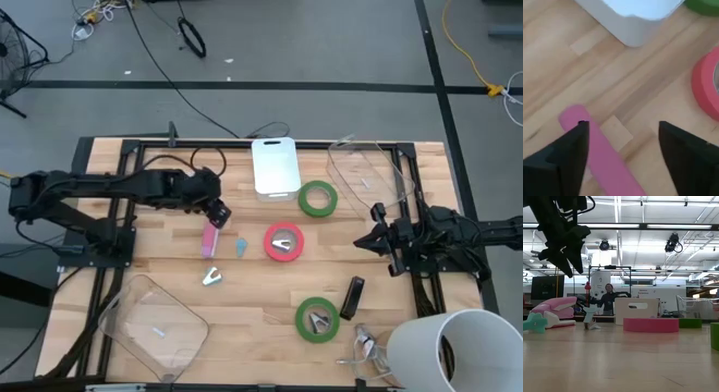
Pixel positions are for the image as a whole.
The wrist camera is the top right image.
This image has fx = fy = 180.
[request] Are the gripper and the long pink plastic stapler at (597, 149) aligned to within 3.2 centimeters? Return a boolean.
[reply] False
